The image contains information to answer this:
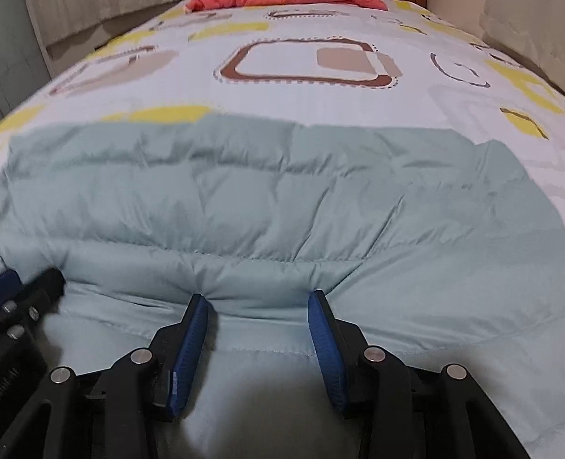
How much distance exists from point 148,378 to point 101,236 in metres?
0.09

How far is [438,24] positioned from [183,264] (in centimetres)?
137.6

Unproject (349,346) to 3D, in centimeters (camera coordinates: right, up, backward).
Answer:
(2.2, -3.8, -8.6)

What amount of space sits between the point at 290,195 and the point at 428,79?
378 mm

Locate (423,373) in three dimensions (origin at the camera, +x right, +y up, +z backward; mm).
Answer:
(46, -45, -74)

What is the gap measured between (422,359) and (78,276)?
0.17 m

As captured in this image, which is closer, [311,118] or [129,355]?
[129,355]

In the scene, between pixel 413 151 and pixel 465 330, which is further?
pixel 413 151

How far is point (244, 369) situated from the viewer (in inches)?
3.72

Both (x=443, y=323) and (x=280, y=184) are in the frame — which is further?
(x=280, y=184)

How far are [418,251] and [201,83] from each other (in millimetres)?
334

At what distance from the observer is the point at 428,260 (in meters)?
0.12

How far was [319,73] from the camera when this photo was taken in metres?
0.34

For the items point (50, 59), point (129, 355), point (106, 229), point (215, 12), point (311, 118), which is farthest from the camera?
point (50, 59)

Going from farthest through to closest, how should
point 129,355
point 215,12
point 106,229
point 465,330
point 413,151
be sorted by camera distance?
point 215,12
point 413,151
point 106,229
point 465,330
point 129,355

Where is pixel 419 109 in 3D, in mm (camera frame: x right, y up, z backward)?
(164, 140, -286)

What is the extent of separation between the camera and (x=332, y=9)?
77.1 cm

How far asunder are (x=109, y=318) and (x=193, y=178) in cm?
7.9

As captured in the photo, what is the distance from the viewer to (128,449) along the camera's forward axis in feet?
0.13

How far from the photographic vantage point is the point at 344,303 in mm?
115

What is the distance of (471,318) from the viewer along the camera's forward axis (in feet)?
0.33

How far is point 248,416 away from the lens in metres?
0.08

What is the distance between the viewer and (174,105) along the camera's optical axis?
29.2cm
